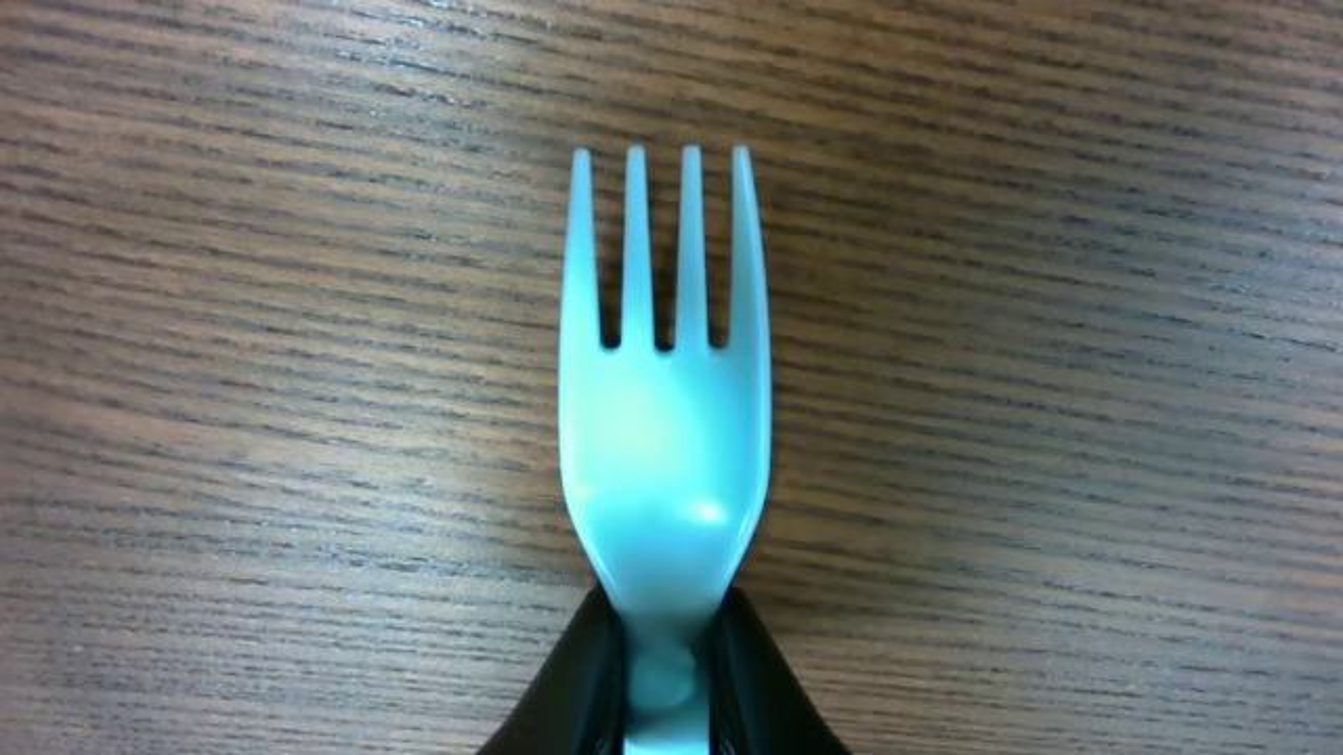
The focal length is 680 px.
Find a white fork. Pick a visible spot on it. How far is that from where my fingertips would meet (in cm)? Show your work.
Where the fingertips would meet: pixel (666, 620), depth ≈ 9.5 cm
White fork: pixel (664, 410), depth ≈ 8.2 cm
Forward = object depth - fingertip depth = 8.2 - 9.5 = -1.3 cm
Right of the fingertips ≈ 0.0 cm
Down from the fingertips ≈ -3.0 cm
Distance = sqrt(forward^2 + right^2 + down^2) = sqrt((-1.3)^2 + 0.0^2 + (-3.0)^2) = 3.3 cm
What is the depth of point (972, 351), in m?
0.083
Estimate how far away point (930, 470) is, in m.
0.089
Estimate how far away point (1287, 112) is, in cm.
7.3
